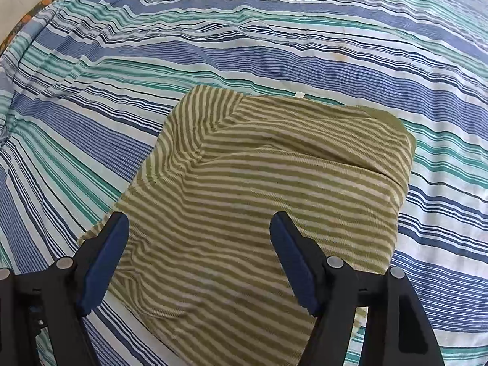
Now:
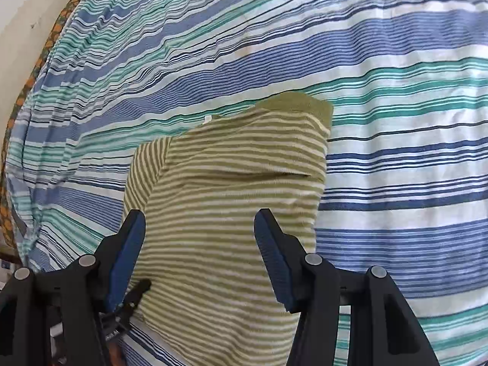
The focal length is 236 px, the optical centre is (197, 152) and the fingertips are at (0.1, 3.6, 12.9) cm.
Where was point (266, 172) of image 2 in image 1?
[366, 169]
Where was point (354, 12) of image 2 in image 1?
[440, 80]
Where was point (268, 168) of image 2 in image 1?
[371, 164]
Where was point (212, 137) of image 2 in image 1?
[300, 114]
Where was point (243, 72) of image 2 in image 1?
[333, 74]
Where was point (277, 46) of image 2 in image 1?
[372, 69]
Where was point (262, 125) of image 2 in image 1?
[365, 125]
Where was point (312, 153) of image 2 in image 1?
[405, 170]
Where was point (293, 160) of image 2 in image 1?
[395, 168]
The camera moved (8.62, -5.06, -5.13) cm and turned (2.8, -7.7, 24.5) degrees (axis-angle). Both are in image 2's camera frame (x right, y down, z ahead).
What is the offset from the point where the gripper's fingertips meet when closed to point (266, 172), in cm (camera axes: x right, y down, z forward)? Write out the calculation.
Match in image 1: (366, 169)
Lens distortion: too large to triangulate
Depth by eye ≈ 19.5 cm
Right of the camera ≈ 5.9 cm
Down from the camera ≈ 1.7 cm
Offset = (right, down, depth) - fingertips = (5.9, 1.7, 19.5) - (0.1, 3.6, 12.9) = (5.8, -1.9, 6.6) cm
Is that point where the fingertips would close? no
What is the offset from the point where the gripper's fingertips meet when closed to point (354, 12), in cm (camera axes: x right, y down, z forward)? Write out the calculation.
Match in image 1: (440, 80)
Lens distortion: too large to triangulate
Depth by eye ≈ 18.1 cm
Right of the camera ≈ 17.2 cm
Down from the camera ≈ -15.4 cm
Offset = (right, down, depth) - fingertips = (17.2, -15.4, 18.1) - (0.1, 3.6, 12.9) = (17.1, -19.0, 5.2) cm
Is that point where the fingertips would close? no
